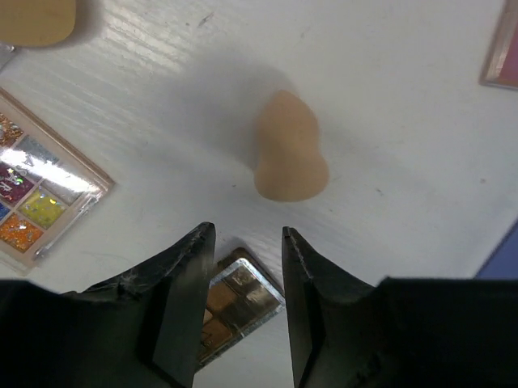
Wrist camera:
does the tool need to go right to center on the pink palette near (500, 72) yes
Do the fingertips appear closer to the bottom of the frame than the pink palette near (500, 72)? Yes.
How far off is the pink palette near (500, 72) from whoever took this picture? It's 0.186 m away.
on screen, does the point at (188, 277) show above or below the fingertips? The point at (188, 277) appears below the fingertips in the image.
